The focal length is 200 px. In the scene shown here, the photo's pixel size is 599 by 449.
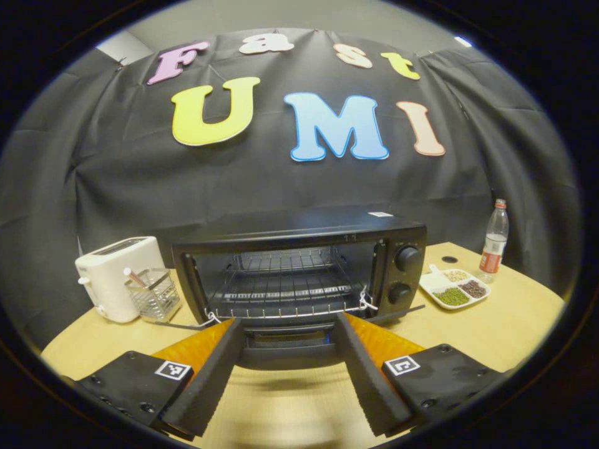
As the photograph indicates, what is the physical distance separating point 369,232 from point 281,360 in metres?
0.192

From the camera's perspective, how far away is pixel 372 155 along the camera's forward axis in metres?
0.642

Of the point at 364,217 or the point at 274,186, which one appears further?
the point at 274,186

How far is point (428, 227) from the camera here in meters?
0.681

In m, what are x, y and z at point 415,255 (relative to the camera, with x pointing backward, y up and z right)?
(-0.241, -0.048, 0.163)

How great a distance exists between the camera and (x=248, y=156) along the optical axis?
23.36 inches

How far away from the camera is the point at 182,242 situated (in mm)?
231

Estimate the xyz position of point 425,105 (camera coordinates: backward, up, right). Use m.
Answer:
(-0.656, 0.658, 0.639)

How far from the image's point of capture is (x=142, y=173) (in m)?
0.530

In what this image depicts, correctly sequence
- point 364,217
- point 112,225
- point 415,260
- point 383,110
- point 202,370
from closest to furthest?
point 202,370 → point 415,260 → point 364,217 → point 112,225 → point 383,110

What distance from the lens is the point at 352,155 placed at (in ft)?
2.084

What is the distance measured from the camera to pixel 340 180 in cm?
63.9

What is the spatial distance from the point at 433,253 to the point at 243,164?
2.414 feet

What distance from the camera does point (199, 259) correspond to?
10.46 inches

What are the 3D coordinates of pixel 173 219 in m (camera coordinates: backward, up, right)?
(-0.581, 0.020, -0.425)

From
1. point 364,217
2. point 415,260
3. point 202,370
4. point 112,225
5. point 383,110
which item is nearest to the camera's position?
point 202,370

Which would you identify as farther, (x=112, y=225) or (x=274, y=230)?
(x=112, y=225)

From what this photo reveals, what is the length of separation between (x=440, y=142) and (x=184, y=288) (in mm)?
1059

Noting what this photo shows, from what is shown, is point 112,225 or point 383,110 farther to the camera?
point 383,110

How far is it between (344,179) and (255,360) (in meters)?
0.624

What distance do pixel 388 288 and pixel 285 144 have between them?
0.557 meters

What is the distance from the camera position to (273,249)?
0.236 meters

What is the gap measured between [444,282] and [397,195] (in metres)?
0.400
